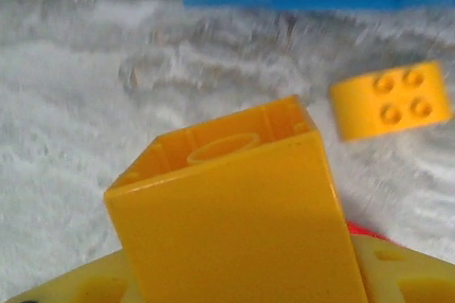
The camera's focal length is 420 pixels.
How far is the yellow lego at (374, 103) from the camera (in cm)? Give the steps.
Actual size: about 5.9 cm
Edges: (335, 112), (444, 89)
Size in the image = sqrt((444 - 335)^2 + (112 - 89)^2) = 111 px
Distance from the camera = focal length * actual size / size in the image = 420 * 5.9 / 111 = 22.3 cm
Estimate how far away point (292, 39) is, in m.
0.235
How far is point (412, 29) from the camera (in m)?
0.239
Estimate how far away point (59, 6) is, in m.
0.232
